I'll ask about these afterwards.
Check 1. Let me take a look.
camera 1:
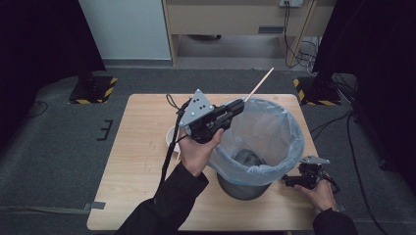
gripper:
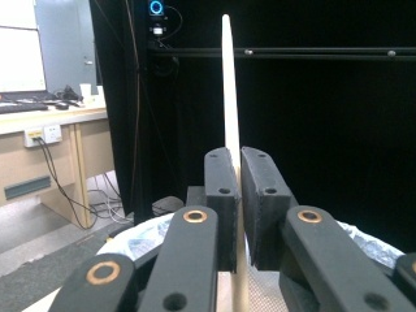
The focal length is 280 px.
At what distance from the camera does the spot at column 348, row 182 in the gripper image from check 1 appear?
1.1 m

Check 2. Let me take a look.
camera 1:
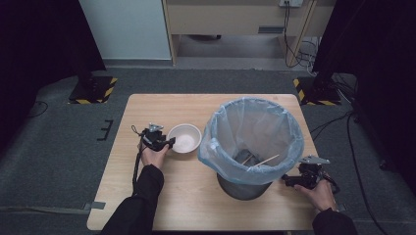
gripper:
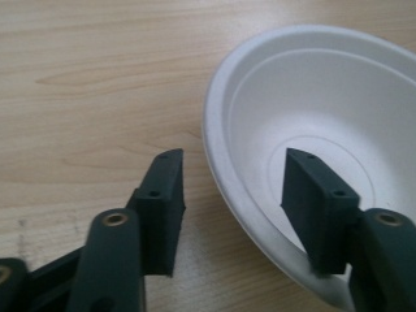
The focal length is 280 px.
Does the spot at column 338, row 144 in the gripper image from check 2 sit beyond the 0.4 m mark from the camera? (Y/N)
N

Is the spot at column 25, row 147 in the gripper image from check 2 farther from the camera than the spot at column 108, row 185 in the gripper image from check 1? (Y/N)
N

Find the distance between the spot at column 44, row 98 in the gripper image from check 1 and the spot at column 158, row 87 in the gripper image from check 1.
0.8 m

